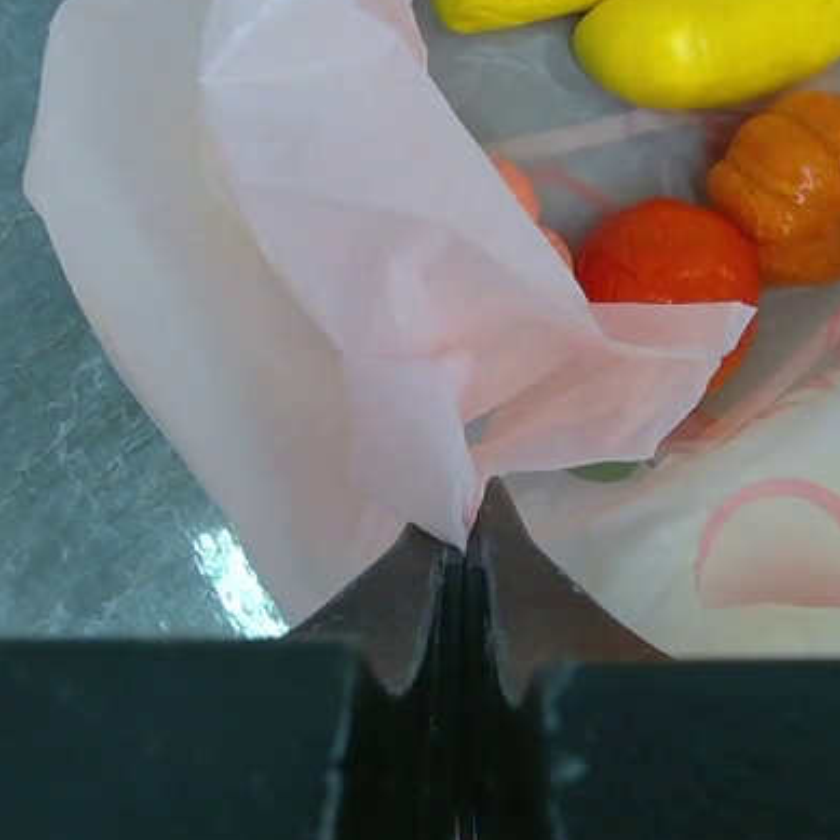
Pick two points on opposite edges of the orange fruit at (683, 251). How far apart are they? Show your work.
Physical size ≈ 6.8 cm
Edges: (579, 249), (754, 253)
Size in pixels = √((754 − 579)² + (253 − 249)²) = 175 px
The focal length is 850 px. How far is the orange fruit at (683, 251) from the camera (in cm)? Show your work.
Depth = focal length × physical size ÷ size in pixels = 850 × 6.8 ÷ 175 = 33.0 cm
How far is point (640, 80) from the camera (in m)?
0.342
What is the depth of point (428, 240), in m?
0.097
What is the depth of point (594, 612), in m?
0.089
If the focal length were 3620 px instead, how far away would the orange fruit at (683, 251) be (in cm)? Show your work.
Depth = focal length × physical size ÷ size in pixels = 3620 × 6.8 ÷ 175 = 140.7 cm
